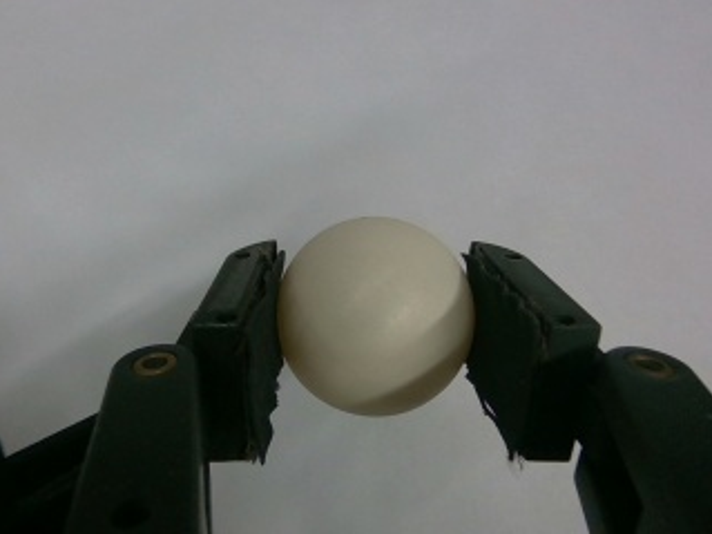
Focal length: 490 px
1. Do you know how wide the cream-white ball @ x=376, y=298 is, in m? No need to be exact.
0.03 m
